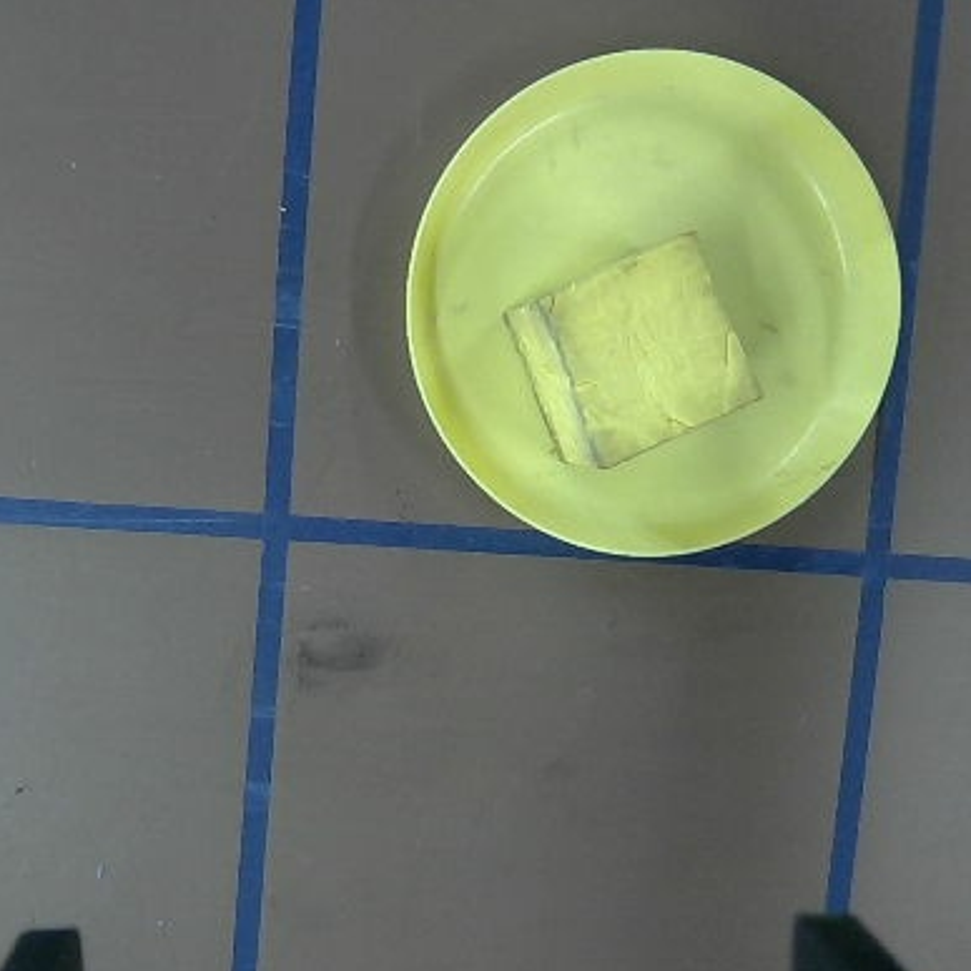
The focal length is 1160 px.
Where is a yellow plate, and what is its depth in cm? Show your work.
Location: (628, 151)
Edges: (653, 51), (653, 555)
Size in the image = 555 - 51 = 504 px
Physical size ≈ 18.6 cm
Depth = focal length × physical size / size in the image = 1160 × 18.6 / 504 = 42.8 cm
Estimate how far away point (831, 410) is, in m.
0.45
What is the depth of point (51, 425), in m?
0.44
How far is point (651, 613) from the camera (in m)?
0.46
